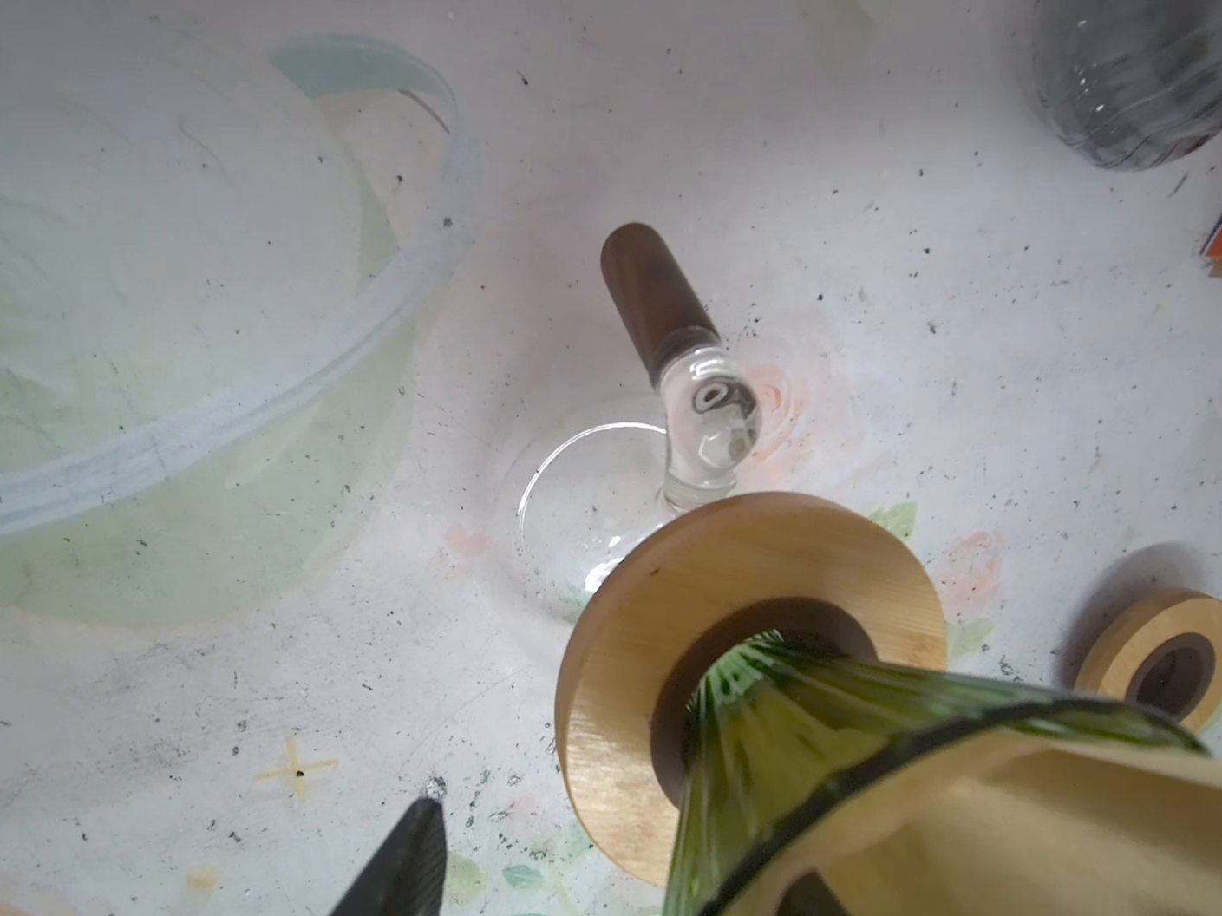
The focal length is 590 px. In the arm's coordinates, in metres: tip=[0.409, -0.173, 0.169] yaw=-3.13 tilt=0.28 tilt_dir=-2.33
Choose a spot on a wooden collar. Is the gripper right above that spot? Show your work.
Wooden collar: at (624, 649)
Spot straight below the gripper: (549, 700)
Offset right in the image ≈ 0.016 m
Offset up in the image ≈ 0.012 m
Image right, in the arm's axes = (cos(yaw), sin(yaw)) = (cos(-3.13), sin(-3.13)) = (-1.000, -0.012)
Image up, in the arm's axes = (-sin(yaw), cos(yaw)) = (0.012, -1.000)
Move = offset right * image right + offset up * image up = 0.016 * (-1.000, -0.012) + 0.012 * (0.012, -1.000) = (-0.016, -0.012) m
New position = tip + move = (0.409, -0.173) + (-0.016, -0.012) = (0.393, -0.185) m
Length of the move = sqrt((-0.016)^2 + (-0.012)^2) = 0.02000 m
Lined up (within 0.02 m)? 0.02000 >= 0.02, so no
